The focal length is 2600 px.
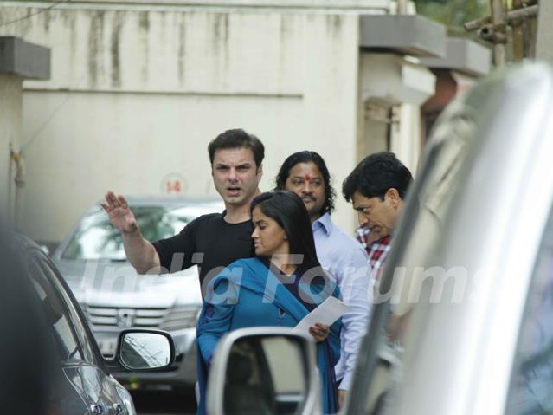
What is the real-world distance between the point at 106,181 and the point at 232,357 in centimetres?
3208

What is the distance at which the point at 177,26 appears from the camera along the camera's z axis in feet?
117

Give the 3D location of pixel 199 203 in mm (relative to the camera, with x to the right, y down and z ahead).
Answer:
(-712, -40, 24039)

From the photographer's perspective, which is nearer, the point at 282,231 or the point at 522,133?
the point at 522,133

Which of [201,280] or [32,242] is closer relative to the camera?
[32,242]

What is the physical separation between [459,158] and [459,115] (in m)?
0.25

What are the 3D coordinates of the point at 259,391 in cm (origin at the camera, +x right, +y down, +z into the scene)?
(-3, 34, 488)

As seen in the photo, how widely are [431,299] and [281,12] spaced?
105ft

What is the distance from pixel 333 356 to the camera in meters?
10.7

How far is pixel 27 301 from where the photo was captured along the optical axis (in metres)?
3.82

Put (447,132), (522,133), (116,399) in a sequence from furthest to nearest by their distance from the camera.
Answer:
(116,399), (447,132), (522,133)

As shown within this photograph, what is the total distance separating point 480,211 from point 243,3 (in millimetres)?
32151

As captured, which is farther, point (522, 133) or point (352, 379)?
point (352, 379)

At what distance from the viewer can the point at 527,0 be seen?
2319cm

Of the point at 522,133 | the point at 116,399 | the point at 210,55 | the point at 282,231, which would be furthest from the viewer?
the point at 210,55

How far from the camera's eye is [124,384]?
21301 millimetres

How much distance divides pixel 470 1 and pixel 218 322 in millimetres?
64576

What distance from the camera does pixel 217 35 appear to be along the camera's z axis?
3580 centimetres

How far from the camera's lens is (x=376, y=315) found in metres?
5.15

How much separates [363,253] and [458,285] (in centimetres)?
767

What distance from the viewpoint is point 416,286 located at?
14.5ft

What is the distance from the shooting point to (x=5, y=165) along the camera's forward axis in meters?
32.3

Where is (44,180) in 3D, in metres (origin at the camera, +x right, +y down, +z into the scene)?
(-3.28, -0.38, 36.78)
